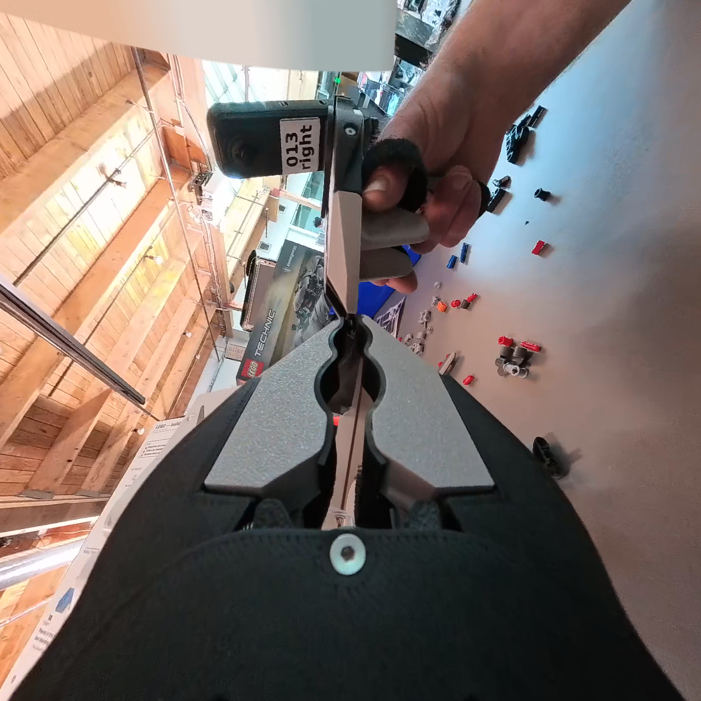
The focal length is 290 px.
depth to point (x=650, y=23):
18.9 centimeters
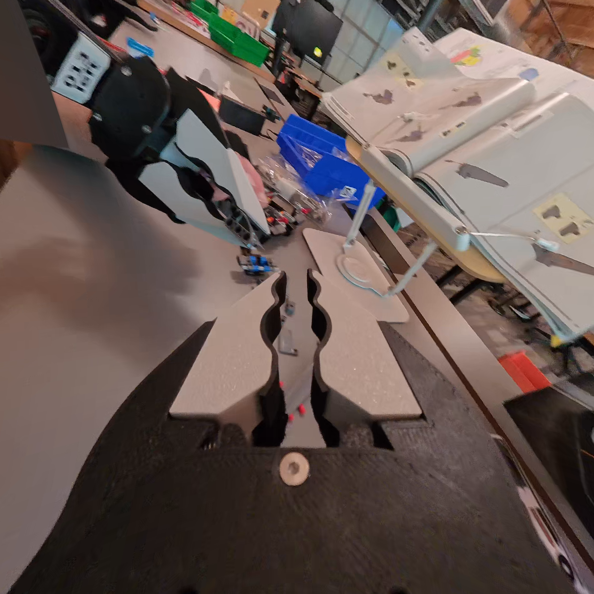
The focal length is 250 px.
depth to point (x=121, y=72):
17.9 centimeters
